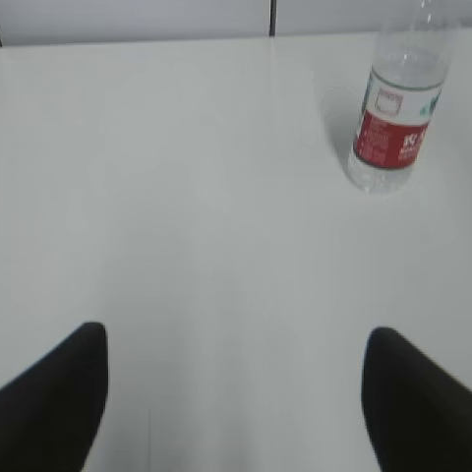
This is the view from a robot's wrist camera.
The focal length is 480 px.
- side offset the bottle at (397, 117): Right: 5.4 inches
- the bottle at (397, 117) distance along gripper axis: 12.5 inches
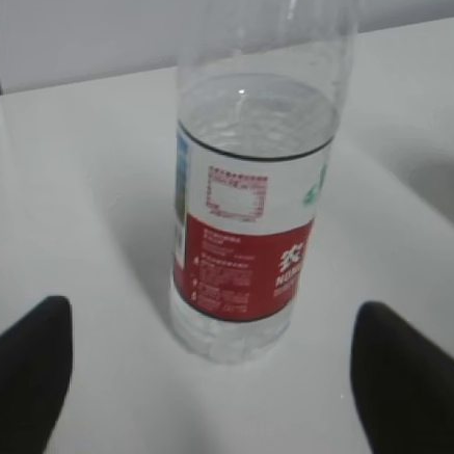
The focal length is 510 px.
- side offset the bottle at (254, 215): Right: 0.6 inches
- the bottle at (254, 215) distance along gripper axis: 2.7 inches
